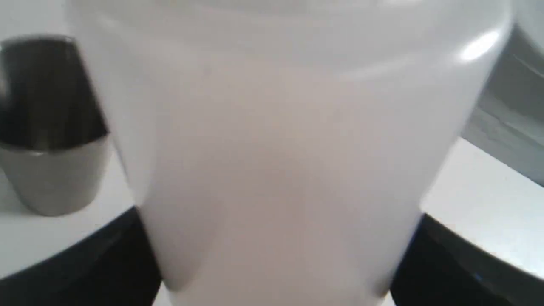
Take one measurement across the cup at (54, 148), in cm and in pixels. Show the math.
Real span ≈ 13.9 cm
Opposite edges: (54, 35), (54, 216)
Span in pixels = 216 - 35 = 181 px
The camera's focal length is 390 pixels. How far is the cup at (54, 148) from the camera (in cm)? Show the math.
Depth = focal length · real span / span in pixels = 390 · 13.9 / 181 = 30.0 cm
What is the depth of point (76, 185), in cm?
26.3
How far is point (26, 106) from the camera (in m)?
0.27
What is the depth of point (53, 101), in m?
0.28
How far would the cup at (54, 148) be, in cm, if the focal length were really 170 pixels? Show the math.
Depth = focal length · real span / span in pixels = 170 · 13.9 / 181 = 13.1 cm
